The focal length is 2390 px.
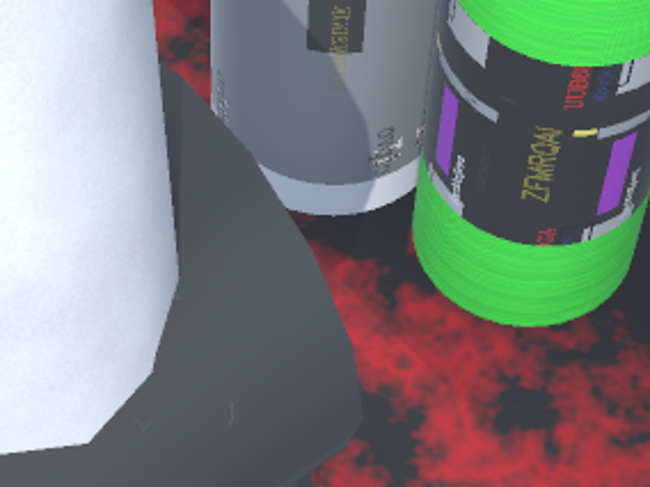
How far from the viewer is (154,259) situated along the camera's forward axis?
0.445 meters

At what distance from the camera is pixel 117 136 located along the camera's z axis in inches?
15.80

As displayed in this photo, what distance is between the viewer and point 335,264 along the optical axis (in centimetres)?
63.9

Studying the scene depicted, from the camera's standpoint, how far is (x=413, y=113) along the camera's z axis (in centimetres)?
61.9

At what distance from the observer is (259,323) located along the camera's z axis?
0.475m

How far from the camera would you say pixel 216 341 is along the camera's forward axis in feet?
1.544

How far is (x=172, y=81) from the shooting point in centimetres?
48.6

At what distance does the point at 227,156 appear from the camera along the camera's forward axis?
18.77 inches
